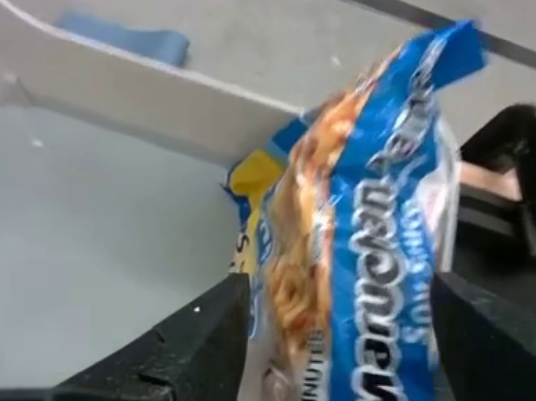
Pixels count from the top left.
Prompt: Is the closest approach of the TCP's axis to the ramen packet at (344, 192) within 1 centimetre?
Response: No

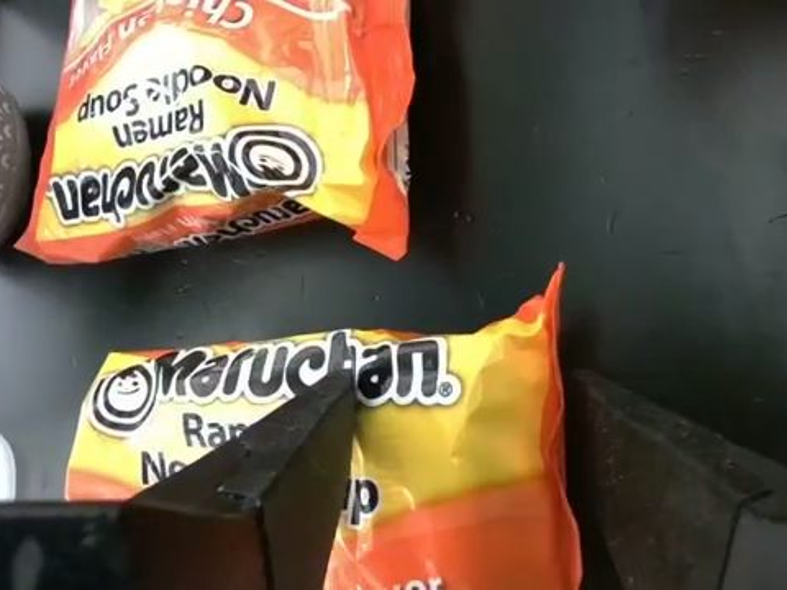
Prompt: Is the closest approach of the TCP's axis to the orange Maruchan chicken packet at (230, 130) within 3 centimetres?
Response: No

